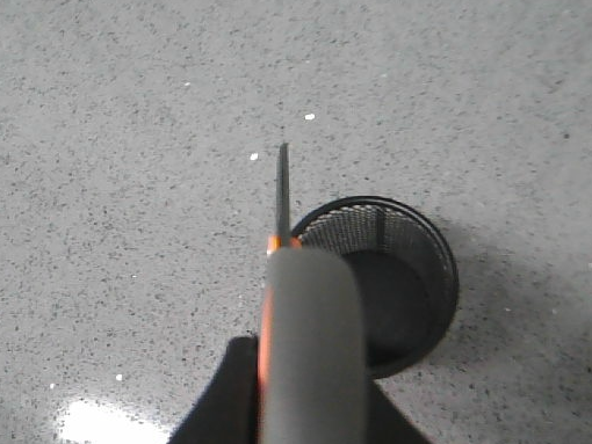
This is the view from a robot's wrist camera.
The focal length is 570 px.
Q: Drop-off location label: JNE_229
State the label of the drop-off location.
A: The drop-off location label is JNE_229.
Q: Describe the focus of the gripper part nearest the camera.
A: Blurry and out of focus.
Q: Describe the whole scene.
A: A black mesh cup stands on a grey speckled surface. A dark grey and orange gripper reaches in from the bottom edge, with a thin dark tip extending beside the cup. A bright reflection shows on the surface at the lower left.
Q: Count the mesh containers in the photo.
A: There is one mesh container.
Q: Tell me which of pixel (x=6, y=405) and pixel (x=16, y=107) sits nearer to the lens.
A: Pixel (x=6, y=405)
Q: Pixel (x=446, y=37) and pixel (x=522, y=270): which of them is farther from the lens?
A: Pixel (x=446, y=37)
